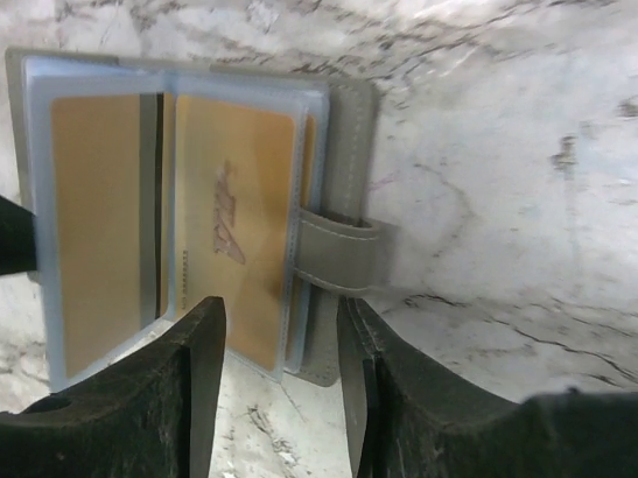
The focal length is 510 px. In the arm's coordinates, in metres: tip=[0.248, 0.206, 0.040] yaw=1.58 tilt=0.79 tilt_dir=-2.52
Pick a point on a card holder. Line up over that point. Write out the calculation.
Card holder: pixel (331, 239)
Where the gripper would land: (313, 289)
Offset right in the picture ~ 0.009 m
Offset up in the picture ~ 0.020 m
Picture right, in the arm's axes = (cos(yaw), sin(yaw)) = (cos(1.58), sin(1.58)) = (-0.009, 1.000)
Picture up, in the arm's axes = (-sin(yaw), cos(yaw)) = (-1.000, -0.009)
Move = offset right * picture right + offset up * picture up = 0.009 * (-0.009, 1.000) + 0.020 * (-1.000, -0.009) = (-0.020, 0.009) m
Target = tip + move = (0.248, 0.206) + (-0.020, 0.009) = (0.228, 0.215) m
Length of the move = sqrt((-0.020)**2 + 0.009**2) = 0.022 m
Lined up to begin with (within 0.02 m)? 0.022 >= 0.02, so no
